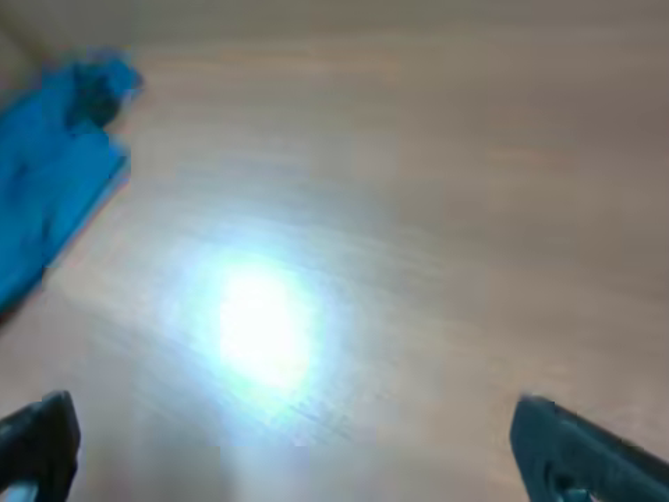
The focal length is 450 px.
Given point (x=335, y=442) and point (x=77, y=286), the farther one from the lens is point (x=77, y=286).
Looking at point (x=351, y=109) and point (x=450, y=364), the camera sits closer to point (x=450, y=364).
The distance between the camera and point (x=570, y=234) comes out to 341 millimeters.
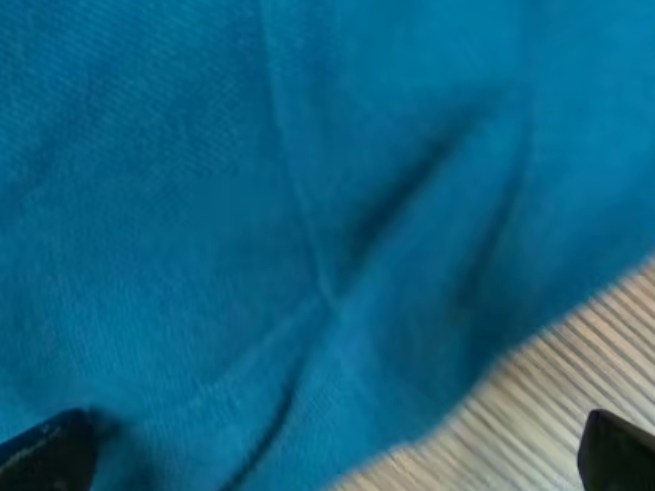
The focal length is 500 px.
The distance between the camera and point (x=158, y=174) comes out to 113 millimeters.
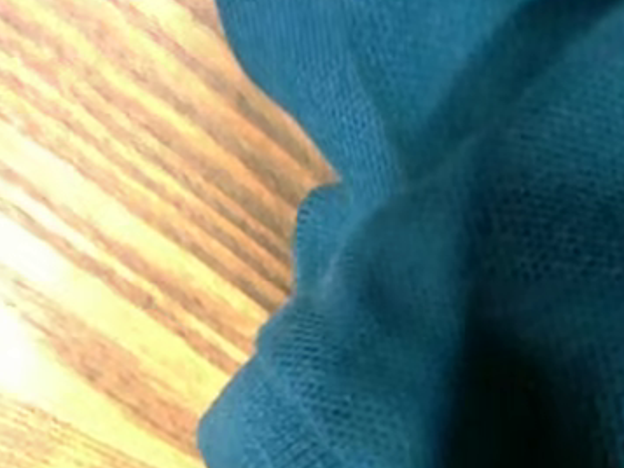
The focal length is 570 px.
The distance between the camera and point (x=165, y=233) comes out to 116 millimeters.
